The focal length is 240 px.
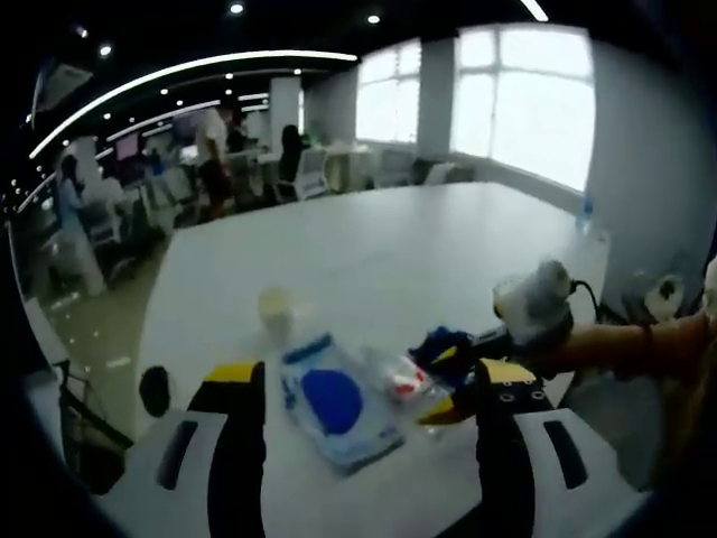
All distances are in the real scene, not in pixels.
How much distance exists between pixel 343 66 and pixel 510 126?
3794 mm

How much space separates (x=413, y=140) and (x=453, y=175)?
1111 millimetres

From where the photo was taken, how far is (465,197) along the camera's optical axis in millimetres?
1274

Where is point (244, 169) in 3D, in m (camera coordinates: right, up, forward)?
(-1.297, 0.977, 2.127)

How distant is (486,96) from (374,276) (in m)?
2.65

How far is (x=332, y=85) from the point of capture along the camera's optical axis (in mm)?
4195

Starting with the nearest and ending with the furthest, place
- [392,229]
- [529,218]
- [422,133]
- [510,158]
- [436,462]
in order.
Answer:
[436,462]
[392,229]
[529,218]
[510,158]
[422,133]

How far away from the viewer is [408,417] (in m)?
0.28

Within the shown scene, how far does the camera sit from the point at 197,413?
0.06 metres

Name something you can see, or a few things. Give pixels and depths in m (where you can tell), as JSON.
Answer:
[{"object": "tissues", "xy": [327, 398], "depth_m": 0.297}, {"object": "blue packet", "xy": [443, 346]}]

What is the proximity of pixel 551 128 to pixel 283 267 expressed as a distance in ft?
8.26

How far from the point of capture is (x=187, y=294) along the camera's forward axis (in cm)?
47.5

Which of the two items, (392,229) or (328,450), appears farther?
(392,229)

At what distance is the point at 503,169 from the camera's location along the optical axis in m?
2.11

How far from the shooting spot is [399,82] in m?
2.85

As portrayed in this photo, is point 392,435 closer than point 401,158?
Yes

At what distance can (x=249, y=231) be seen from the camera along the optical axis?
0.79 m

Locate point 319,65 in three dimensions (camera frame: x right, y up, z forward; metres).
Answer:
(-1.033, 4.221, 3.721)
